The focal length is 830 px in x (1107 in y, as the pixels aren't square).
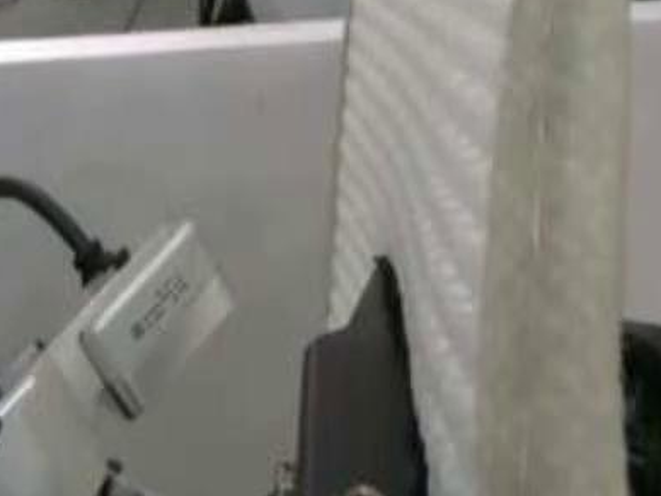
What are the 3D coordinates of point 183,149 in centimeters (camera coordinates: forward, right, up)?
(44.0, -7.7, 3.8)

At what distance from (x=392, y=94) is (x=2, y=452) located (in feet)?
0.408

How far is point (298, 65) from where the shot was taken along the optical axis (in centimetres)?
43.4

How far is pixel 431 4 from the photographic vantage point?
0.407 feet

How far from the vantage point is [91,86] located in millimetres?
425

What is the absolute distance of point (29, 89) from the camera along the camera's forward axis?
0.422 m

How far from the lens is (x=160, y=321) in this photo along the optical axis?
0.742ft

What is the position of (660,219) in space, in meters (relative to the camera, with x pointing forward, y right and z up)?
(0.486, 0.195, 0.013)

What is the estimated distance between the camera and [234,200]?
1.485 ft

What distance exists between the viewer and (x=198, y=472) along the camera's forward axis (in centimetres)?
50.8

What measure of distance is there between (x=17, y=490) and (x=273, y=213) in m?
0.267

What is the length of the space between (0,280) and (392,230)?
37.6 centimetres

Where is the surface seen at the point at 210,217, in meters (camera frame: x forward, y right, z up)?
(0.455, -0.065, 0.012)

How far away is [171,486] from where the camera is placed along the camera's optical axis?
1.671 ft

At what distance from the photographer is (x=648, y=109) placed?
0.463m
